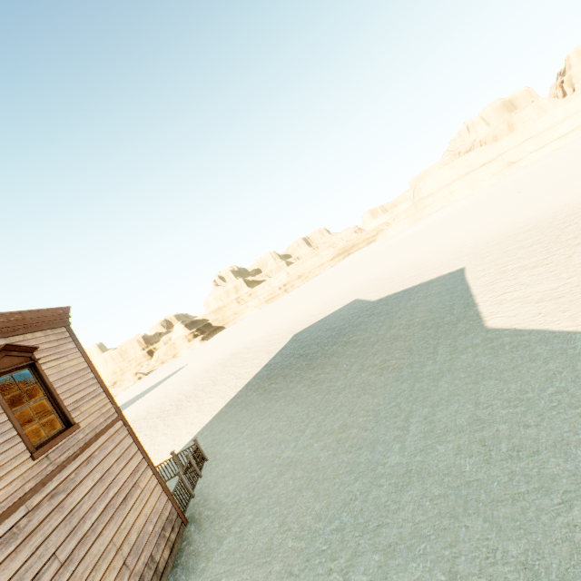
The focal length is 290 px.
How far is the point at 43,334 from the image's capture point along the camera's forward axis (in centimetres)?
719

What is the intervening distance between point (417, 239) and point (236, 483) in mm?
45744

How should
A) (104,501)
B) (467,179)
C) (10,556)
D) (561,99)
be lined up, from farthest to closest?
1. (561,99)
2. (467,179)
3. (104,501)
4. (10,556)

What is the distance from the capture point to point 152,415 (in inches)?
1035

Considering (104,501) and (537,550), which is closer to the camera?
(537,550)

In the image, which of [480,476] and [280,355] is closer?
[480,476]

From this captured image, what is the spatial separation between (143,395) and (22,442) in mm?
44662

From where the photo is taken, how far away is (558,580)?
3477 mm

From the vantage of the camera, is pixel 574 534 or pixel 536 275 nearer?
pixel 574 534

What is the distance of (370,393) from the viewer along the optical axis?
9758 mm

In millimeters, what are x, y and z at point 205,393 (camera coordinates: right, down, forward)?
(-6729, 8169, 23031)

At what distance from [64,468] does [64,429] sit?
0.85 meters

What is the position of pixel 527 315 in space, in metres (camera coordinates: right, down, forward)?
(7.48, 0.79, 9.16)

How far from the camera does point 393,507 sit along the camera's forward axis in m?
5.47

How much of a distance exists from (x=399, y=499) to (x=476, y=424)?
233cm

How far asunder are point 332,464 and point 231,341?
43.8 metres

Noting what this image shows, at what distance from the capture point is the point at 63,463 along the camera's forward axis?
19.4 ft

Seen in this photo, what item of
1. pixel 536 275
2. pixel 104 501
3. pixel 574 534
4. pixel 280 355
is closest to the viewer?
pixel 574 534

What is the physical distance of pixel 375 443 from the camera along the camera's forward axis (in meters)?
7.38

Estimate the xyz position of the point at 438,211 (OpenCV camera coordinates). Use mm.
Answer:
(34169, -18286, 66875)

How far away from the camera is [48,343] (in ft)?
23.6

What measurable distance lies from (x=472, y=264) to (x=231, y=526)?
17670 mm

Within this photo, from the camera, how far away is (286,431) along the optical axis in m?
10.4
